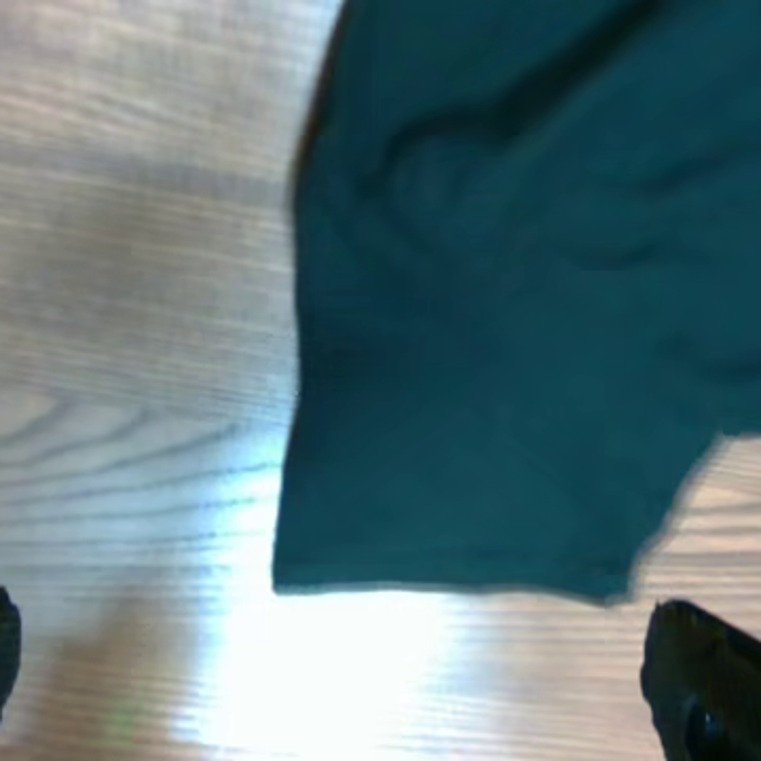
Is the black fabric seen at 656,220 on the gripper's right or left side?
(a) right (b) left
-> a
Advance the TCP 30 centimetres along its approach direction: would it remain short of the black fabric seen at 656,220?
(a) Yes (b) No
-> b
